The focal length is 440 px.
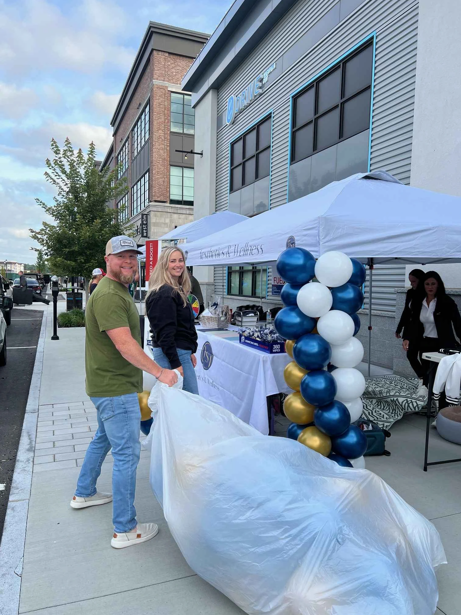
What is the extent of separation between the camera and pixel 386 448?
4442 millimetres

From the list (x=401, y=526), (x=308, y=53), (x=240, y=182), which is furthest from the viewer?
(x=240, y=182)

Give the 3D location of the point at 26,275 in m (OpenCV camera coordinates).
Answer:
(-21.97, -3.50, 46.90)

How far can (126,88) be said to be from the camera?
122 ft

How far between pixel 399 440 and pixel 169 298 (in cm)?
302

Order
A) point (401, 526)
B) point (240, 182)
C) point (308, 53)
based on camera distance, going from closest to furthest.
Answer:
1. point (401, 526)
2. point (308, 53)
3. point (240, 182)

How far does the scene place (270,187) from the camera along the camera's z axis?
1272cm

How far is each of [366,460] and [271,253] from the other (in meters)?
2.15

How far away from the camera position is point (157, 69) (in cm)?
2837

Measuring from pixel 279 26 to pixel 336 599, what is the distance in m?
13.6

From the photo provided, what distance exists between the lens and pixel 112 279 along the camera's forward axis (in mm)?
2678

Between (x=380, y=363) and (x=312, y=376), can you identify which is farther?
(x=380, y=363)

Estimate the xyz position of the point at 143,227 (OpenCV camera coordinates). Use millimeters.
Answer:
(-5999, -5500, 29951)

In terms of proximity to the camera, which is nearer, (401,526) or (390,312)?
(401,526)

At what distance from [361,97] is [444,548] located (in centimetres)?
864

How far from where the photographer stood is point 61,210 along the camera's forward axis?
1426 cm

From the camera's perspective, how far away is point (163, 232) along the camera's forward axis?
29.8 m

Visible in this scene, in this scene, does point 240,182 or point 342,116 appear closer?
point 342,116

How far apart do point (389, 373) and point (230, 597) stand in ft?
20.2

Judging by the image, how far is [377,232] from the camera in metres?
3.57

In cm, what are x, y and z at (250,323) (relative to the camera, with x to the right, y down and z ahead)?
(25, 20, 547)

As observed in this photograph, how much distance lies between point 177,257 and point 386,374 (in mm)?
5048

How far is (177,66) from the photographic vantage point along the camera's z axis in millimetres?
28635
